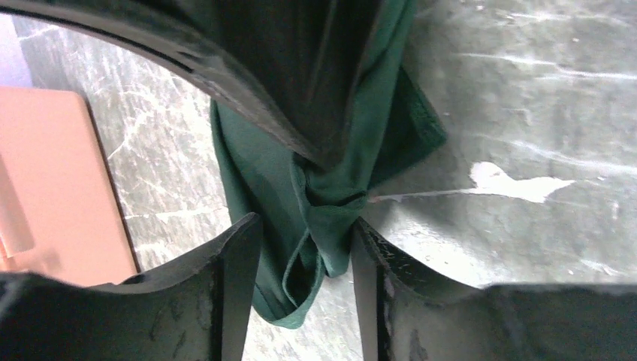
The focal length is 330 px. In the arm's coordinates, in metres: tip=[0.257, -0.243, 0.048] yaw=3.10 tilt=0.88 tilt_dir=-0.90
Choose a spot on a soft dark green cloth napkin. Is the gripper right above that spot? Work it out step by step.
Soft dark green cloth napkin: at (308, 201)
Spot straight below the gripper: (307, 219)
Offset right in the picture ≈ 0.001 m
Offset up in the picture ≈ 0.009 m
Picture right, in the arm's axes = (cos(yaw), sin(yaw)) = (cos(3.10), sin(3.10)) = (-0.999, 0.042)
Picture up, in the arm's axes = (-sin(yaw), cos(yaw)) = (-0.042, -0.999)
Move = offset right × picture right + offset up × picture up = 0.001 × (-0.999, 0.042) + 0.009 × (-0.042, -0.999) = (-0.001, -0.009) m
Goal = tip + move = (0.257, -0.243) + (-0.001, -0.009) = (0.256, -0.252) m
Length of the move = √((-0.001)² + (-0.009)²) = 0.009 m
Lined up (within 0.02 m)? 0.009 < 0.02, so yes
